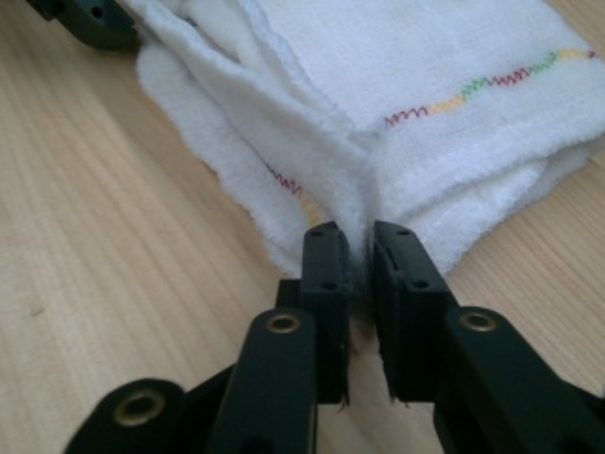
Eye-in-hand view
Can the camera see the cloth right now? Return a boolean.
True
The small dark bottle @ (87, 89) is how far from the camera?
This photo doesn't show any small dark bottle.
